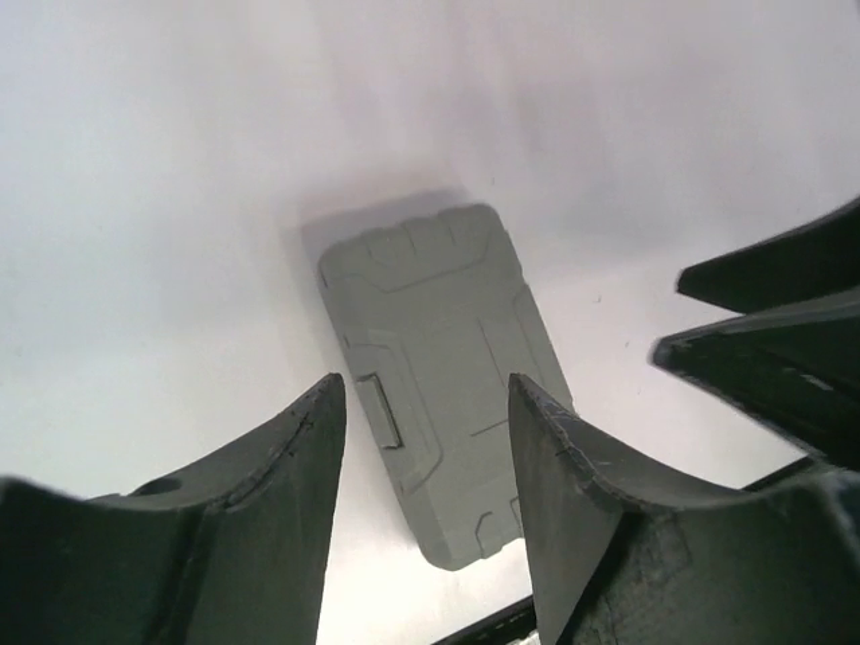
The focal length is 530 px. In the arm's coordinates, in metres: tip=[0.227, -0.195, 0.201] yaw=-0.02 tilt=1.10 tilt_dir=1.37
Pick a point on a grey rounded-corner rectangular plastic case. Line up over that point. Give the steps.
Grey rounded-corner rectangular plastic case: at (432, 305)
Where the gripper would land: (334, 410)
Offset right in the image ≈ 0.050 m
Offset up in the image ≈ 0.060 m
Image right, in the arm's axes = (cos(yaw), sin(yaw)) = (cos(-0.02), sin(-0.02)) = (1.000, -0.020)
Image up, in the arm's axes = (-sin(yaw), cos(yaw)) = (0.020, 1.000)
Move = offset right · image right + offset up · image up = 0.050 · (1.000, -0.020) + 0.060 · (0.020, 1.000) = (0.051, 0.059) m
New position = tip + move = (0.227, -0.195) + (0.051, 0.059) = (0.278, -0.136) m
Length of the move = √(0.051² + 0.059²) = 0.078 m
Lined up before the move (within 0.02 m)? 0.078 ≥ 0.02, so no
